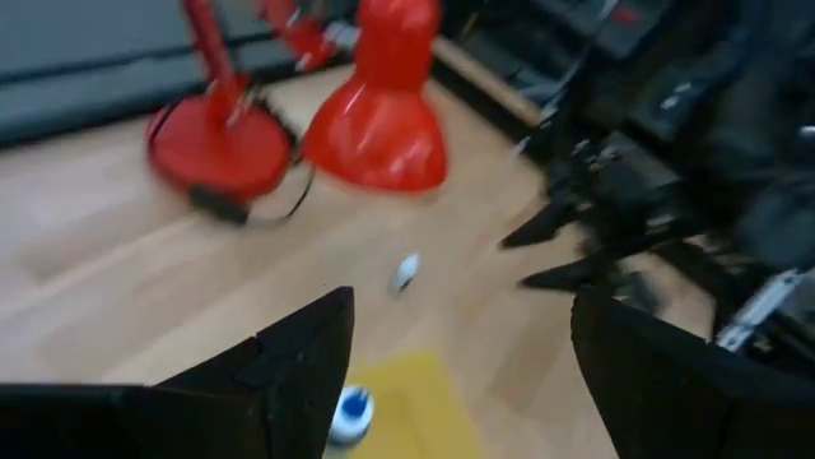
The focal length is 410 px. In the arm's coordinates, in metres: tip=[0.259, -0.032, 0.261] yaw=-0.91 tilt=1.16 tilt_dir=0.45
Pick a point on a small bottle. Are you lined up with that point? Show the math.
Small bottle: at (352, 420)
Spot straight below the gripper: below the picture
Error right in the picture ~ 0.028 m
Error up in the picture ~ 0.029 m
Picture right, in the arm's axes = (cos(yaw), sin(yaw)) = (cos(-0.91), sin(-0.91)) = (0.614, -0.790)
Picture up, in the arm's axes = (-sin(yaw), cos(yaw)) = (0.790, 0.614)
Move = error right * picture right + error up * picture up = 0.028 * (0.614, -0.790) + 0.029 * (0.790, 0.614) = (0.040, -0.004) m
Goal = tip + move = (0.259, -0.032) + (0.040, -0.004) = (0.299, -0.036) m
Distance to move = sqrt(0.040**2 + (-0.004)**2) = 0.040 m
Lined up (within 0.02 m)? 0.040 >= 0.02, so no
